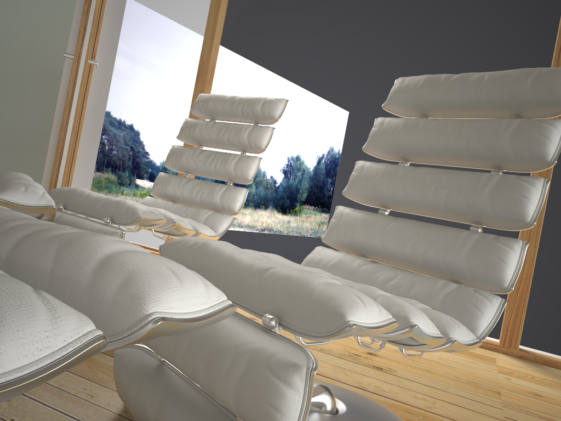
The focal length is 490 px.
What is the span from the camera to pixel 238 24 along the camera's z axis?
287cm

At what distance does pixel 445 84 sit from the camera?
140cm

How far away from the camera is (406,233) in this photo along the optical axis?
124 cm

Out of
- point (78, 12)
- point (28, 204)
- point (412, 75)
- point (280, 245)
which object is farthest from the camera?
point (78, 12)

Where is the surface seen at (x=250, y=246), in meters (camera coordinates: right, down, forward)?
(-0.17, 0.29, 2.74)

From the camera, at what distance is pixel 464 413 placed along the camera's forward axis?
139 cm

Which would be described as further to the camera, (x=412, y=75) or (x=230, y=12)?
(x=230, y=12)

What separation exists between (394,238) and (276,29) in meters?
1.87

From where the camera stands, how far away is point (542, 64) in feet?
7.36

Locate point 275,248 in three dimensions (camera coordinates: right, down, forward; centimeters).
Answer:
(-3, 29, 268)

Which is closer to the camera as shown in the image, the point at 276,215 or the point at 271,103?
the point at 271,103

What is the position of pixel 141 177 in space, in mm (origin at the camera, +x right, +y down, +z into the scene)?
(-5408, -699, 18836)

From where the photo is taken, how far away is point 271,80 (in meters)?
2.76

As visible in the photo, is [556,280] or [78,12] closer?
[556,280]

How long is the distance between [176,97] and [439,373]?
19.1 metres

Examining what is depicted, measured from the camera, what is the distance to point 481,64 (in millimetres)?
2343

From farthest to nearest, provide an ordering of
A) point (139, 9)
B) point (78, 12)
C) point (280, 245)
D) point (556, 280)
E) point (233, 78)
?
1. point (139, 9)
2. point (78, 12)
3. point (233, 78)
4. point (280, 245)
5. point (556, 280)

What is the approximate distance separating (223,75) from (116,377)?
2166 mm

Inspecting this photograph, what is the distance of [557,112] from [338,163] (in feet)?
4.67

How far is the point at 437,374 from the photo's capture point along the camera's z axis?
1.71 metres

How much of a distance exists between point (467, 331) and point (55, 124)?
2.98 meters

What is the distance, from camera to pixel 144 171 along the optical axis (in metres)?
18.9

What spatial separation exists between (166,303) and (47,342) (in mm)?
114
